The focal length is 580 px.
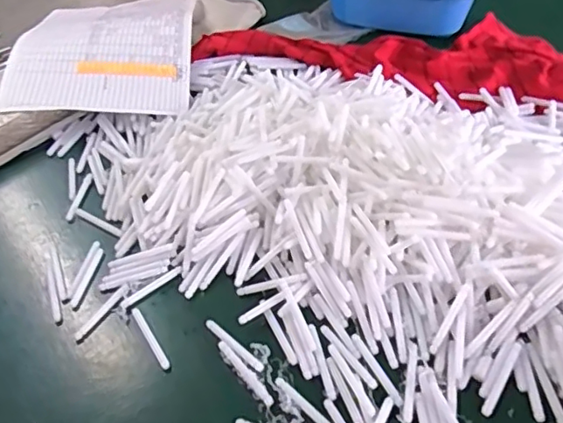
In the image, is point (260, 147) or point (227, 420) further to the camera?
point (260, 147)

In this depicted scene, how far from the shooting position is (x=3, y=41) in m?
0.651

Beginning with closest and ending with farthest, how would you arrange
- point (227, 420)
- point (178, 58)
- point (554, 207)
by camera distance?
1. point (227, 420)
2. point (554, 207)
3. point (178, 58)

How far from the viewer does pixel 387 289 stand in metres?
0.469

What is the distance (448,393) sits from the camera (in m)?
0.421

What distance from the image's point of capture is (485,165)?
492mm

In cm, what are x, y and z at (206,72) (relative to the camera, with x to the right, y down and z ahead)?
(-9.0, -16.7, 67.6)

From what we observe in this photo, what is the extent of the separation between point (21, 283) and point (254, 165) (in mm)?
227

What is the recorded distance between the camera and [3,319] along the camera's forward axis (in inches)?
18.39

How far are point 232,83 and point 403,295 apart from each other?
1.041 feet

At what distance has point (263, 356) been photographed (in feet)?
1.451

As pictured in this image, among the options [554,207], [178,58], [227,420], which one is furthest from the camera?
[178,58]

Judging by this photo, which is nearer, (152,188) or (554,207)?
(554,207)

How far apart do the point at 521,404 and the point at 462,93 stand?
1.096 ft

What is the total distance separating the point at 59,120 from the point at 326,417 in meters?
0.405

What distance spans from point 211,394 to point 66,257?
18.8cm

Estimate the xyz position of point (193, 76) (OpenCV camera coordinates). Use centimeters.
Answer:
(-10.5, -16.1, 67.1)

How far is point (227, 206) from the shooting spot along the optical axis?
514mm

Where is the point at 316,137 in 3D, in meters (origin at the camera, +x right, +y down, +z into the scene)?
(0.032, -0.070, 0.540)

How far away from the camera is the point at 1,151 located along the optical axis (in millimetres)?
579

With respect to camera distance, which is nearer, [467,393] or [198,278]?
[467,393]

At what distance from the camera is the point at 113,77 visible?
0.626 meters

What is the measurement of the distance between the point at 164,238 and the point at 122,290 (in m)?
0.056
